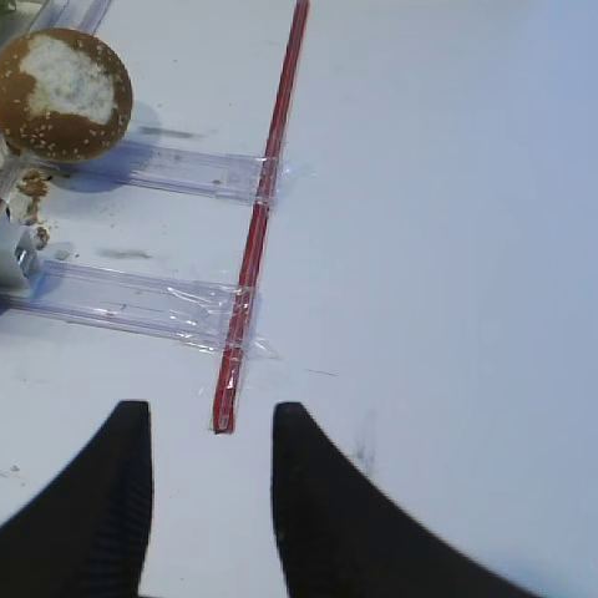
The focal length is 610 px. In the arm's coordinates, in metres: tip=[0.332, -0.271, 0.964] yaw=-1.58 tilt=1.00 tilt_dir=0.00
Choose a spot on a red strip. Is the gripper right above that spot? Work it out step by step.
Red strip: at (227, 386)
Going straight down, the gripper lands at: (214, 592)
Offset right in the image ~ 0.007 m
Offset up in the image ~ 0.095 m
Image right, in the arm's axes = (cos(yaw), sin(yaw)) = (cos(-1.58), sin(-1.58)) = (-0.009, -1.000)
Image up, in the arm's axes = (-sin(yaw), cos(yaw)) = (1.000, -0.009)
Move = offset right * image right + offset up * image up = 0.007 * (-0.009, -1.000) + 0.095 * (1.000, -0.009) = (0.095, -0.008) m
Goal = tip + move = (0.332, -0.271) + (0.095, -0.008) = (0.427, -0.279) m
Distance to move = sqrt(0.095**2 + (-0.008)**2) = 0.095 m
Lined up (within 0.02 m)? 0.095 >= 0.02, so no
